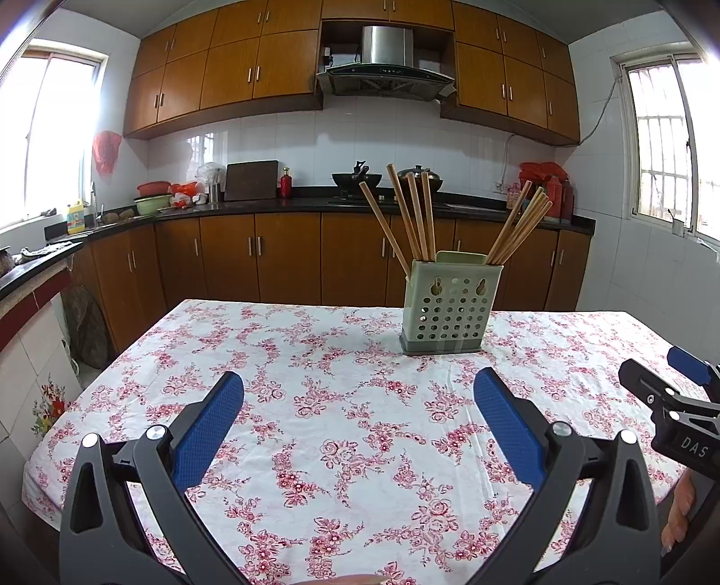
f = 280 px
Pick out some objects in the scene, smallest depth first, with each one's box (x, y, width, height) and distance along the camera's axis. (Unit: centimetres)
1. wooden chopstick: [500, 199, 52, 66], 29.5 cm
2. wooden chopstick: [486, 180, 46, 84], 31.4 cm
3. wooden chopstick: [387, 163, 34, 97], 32.1 cm
4. green plastic utensil holder: [400, 251, 103, 104], 36.1 cm
5. stainless steel range hood: [317, 26, 139, 75], 122.5 cm
6. red bottle: [546, 176, 16, 45], 152.6 cm
7. red bottle: [561, 180, 13, 44], 160.7 cm
8. red plastic bag: [519, 162, 49, 22], 165.9 cm
9. red plastic bag: [170, 181, 28, 17], 175.3 cm
10. red bottle: [280, 167, 12, 31], 179.7 cm
11. dark cutting board: [225, 160, 54, 41], 179.7 cm

